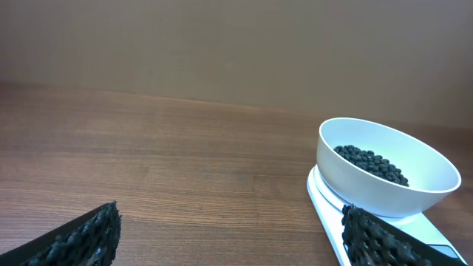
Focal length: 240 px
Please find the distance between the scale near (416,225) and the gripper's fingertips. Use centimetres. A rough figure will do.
33 cm
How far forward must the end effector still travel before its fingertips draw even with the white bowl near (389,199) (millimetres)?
129 mm
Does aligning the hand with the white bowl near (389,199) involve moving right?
Yes
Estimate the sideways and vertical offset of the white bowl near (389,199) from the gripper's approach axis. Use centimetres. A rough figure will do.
Right by 17 cm, then down by 11 cm
